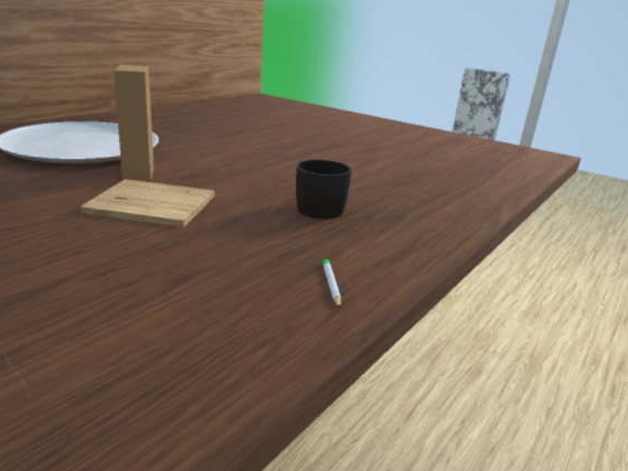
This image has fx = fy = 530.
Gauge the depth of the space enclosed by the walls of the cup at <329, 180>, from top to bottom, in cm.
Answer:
6 centimeters
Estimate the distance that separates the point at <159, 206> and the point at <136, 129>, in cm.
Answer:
14 centimeters
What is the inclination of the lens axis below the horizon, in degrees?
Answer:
23 deg
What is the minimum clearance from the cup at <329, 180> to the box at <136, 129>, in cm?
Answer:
21 centimeters
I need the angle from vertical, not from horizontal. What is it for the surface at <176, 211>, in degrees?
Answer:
90 deg
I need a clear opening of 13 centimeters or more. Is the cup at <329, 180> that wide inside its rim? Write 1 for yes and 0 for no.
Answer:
0
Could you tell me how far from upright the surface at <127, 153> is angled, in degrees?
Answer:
0 deg
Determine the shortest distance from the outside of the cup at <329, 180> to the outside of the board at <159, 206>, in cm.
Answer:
11 centimeters
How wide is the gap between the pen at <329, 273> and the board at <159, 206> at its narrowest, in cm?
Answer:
17 centimeters
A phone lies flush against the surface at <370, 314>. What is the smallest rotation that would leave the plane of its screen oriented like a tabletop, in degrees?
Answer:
0 deg
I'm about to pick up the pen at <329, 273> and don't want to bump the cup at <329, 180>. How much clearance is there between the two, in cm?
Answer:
12 centimeters
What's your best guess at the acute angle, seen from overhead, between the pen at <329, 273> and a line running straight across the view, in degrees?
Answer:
83 deg
